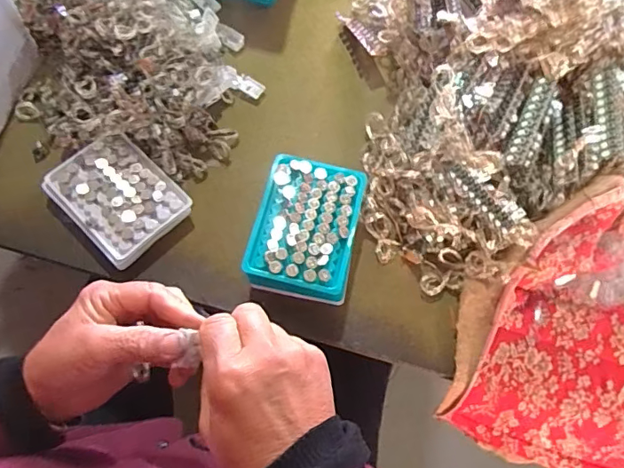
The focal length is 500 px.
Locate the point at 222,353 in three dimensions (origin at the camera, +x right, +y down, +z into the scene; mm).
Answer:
(-53, 71, 295)

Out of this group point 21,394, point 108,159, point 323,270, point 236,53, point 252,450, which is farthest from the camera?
point 236,53

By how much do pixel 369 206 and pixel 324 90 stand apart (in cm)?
16.8

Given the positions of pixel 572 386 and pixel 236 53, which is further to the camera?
pixel 236 53

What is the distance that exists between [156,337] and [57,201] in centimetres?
24.8

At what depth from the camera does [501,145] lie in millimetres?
523

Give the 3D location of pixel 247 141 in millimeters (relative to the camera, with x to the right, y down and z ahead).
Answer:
(-74, -106, 569)

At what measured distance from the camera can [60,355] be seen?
33.7cm

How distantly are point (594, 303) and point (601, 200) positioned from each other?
0.10 meters

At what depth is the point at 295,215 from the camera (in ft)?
1.58

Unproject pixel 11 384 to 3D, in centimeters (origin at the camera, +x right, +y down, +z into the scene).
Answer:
(-21.0, 10.5, 34.6)

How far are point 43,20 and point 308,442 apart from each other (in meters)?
0.55

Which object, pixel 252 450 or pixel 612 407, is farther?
pixel 612 407

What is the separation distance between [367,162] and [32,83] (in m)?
0.39

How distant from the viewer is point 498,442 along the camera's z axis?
0.49 m

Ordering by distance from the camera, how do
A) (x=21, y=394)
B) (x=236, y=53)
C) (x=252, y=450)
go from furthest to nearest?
(x=236, y=53), (x=21, y=394), (x=252, y=450)

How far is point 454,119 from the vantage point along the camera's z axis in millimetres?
488

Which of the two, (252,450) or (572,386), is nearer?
(252,450)

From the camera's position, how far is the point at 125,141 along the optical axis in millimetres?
528

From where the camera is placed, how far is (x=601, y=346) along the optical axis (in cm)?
48.8

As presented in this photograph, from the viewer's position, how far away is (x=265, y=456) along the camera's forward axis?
280 millimetres

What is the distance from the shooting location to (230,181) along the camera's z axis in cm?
55.1

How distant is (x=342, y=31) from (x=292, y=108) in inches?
5.01
